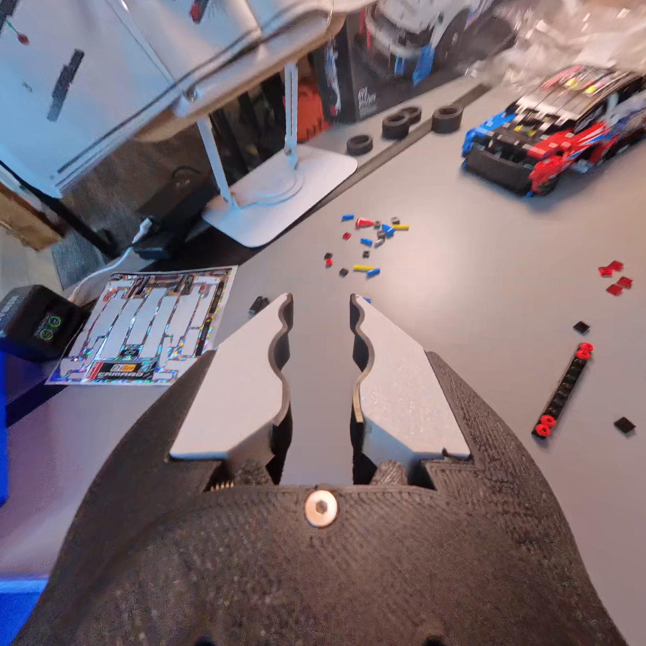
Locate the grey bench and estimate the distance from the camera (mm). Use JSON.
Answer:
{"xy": [472, 314], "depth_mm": 252}

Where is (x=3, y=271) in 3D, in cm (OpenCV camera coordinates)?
(-216.2, -34.9, 183.3)

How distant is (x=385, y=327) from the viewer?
10.6 centimetres

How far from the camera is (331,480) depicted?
8.09 inches

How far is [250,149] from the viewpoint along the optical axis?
6.533 ft

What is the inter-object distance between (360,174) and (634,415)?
39.6 centimetres

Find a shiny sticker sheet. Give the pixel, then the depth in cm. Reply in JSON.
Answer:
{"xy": [146, 325], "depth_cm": 32.6}

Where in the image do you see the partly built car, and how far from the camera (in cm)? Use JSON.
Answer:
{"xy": [559, 140], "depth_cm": 28.3}

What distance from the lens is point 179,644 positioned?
3.6cm

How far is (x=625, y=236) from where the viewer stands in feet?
0.861

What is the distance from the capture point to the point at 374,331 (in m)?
0.104

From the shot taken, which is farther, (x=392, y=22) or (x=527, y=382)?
(x=392, y=22)

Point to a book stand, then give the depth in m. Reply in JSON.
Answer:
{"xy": [279, 195], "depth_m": 0.407}

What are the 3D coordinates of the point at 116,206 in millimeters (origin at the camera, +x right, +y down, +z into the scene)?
(-1552, -879, 2038)

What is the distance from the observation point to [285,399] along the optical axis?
0.250 ft

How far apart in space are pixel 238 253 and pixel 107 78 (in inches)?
7.52

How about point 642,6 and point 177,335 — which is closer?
point 177,335

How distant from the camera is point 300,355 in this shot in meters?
0.266

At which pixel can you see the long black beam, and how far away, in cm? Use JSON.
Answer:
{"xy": [564, 389], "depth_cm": 20.0}

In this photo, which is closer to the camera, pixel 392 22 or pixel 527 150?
pixel 527 150

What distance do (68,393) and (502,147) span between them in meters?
0.572

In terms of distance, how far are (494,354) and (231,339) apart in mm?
221
